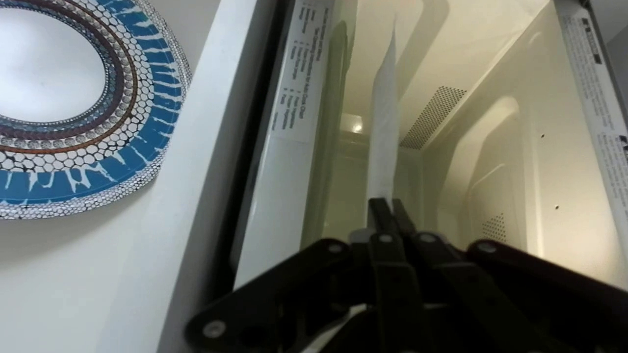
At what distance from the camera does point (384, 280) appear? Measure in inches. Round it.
4 inches
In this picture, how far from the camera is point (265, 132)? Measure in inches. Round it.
9 inches
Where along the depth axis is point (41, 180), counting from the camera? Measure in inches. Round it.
18 inches
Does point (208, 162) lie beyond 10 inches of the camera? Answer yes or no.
No
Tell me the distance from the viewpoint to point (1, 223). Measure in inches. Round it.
19 inches
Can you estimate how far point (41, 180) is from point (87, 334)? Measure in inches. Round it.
8 inches
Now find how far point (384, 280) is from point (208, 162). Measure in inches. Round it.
4 inches
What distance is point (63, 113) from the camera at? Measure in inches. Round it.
19 inches
